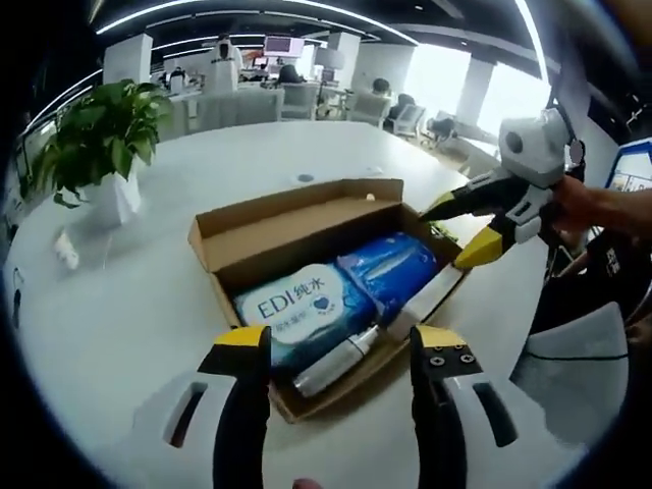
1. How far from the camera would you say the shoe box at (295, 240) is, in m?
roughly 0.234 meters
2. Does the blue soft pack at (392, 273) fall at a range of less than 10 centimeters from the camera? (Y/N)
N
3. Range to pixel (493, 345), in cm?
roughly 24.4 centimeters
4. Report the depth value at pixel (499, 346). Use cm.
roughly 24.2 centimeters
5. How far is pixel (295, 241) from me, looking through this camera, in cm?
roughly 23.5 centimeters
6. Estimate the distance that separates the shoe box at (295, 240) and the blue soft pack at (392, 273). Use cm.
roughly 12.6 centimeters
